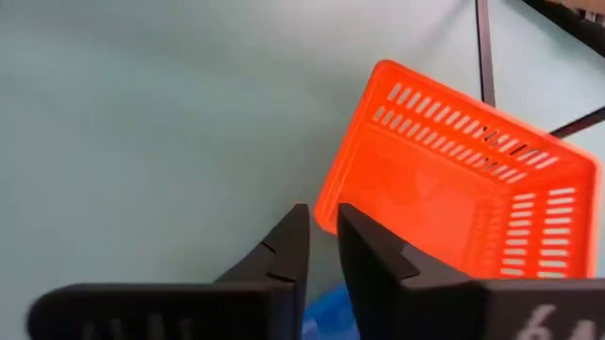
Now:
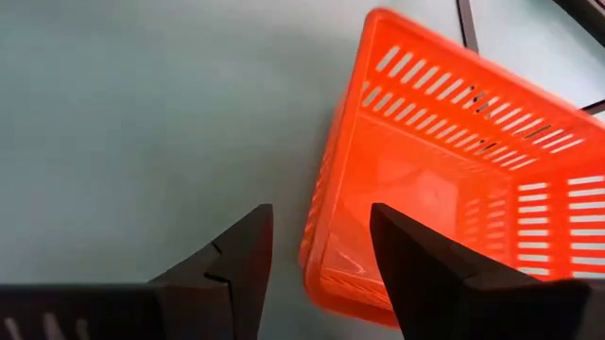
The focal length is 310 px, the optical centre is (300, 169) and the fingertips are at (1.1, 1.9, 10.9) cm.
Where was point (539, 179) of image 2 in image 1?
[529, 191]
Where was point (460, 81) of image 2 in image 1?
[448, 108]
